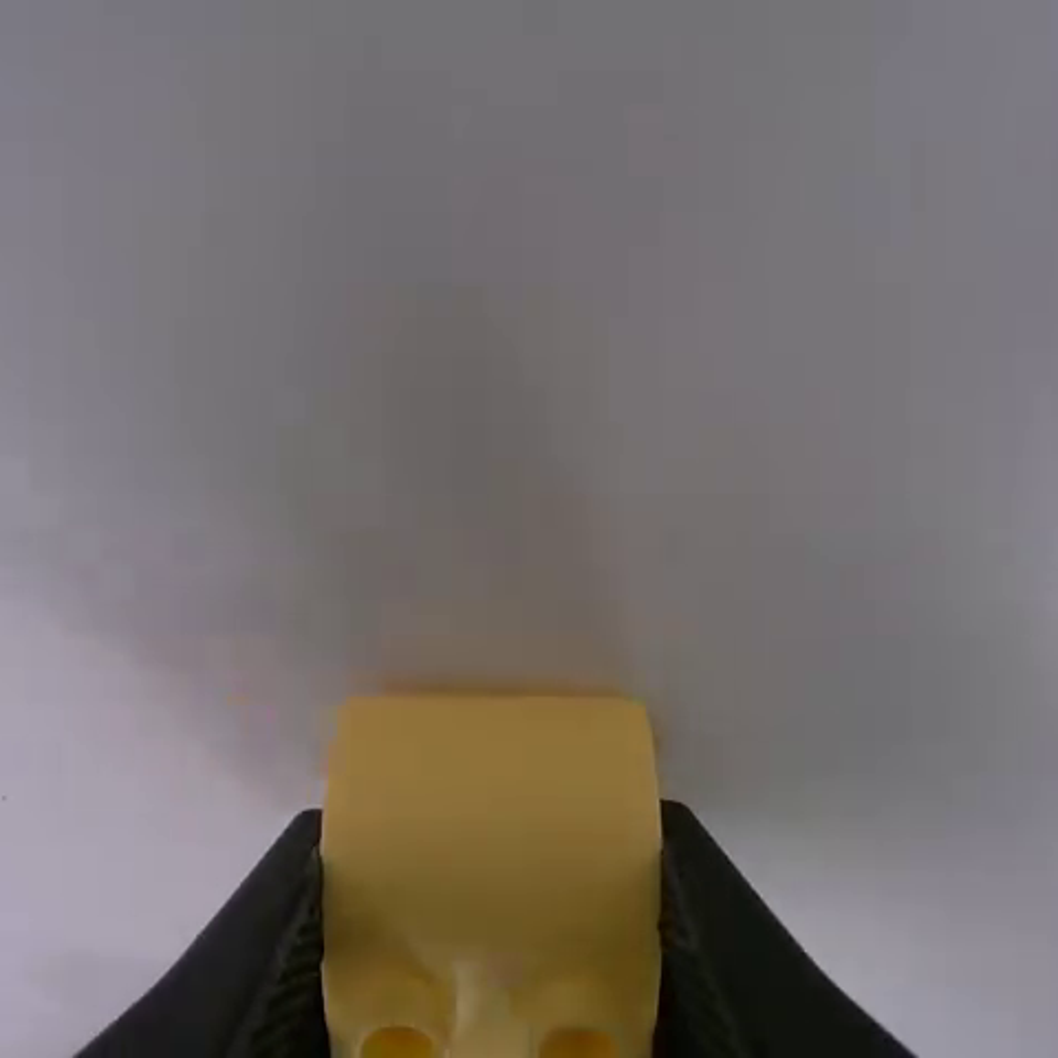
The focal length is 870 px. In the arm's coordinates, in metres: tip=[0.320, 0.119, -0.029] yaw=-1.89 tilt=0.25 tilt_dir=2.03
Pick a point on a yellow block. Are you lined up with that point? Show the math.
Yellow block: pixel (488, 847)
Spot straight below the gripper: (496, 856)
Offset right in the picture ~ 0.000 m
Offset up in the picture ~ 0.012 m
Picture right, in the arm's axes = (cos(yaw), sin(yaw)) = (cos(-1.89), sin(-1.89)) = (-0.314, -0.949)
Picture up, in the arm's axes = (-sin(yaw), cos(yaw)) = (0.949, -0.314)
Move = offset right * picture right + offset up * picture up = 0.000 * (-0.314, -0.949) + 0.012 * (0.949, -0.314) = (0.011, -0.004) m
Goal = tip + move = (0.320, 0.119) + (0.011, -0.004) = (0.331, 0.115) m
Length of the move = sqrt(0.011**2 + (-0.004)**2) = 0.012 m
Lined up (within 0.02 m)? 0.012 < 0.02, so yes
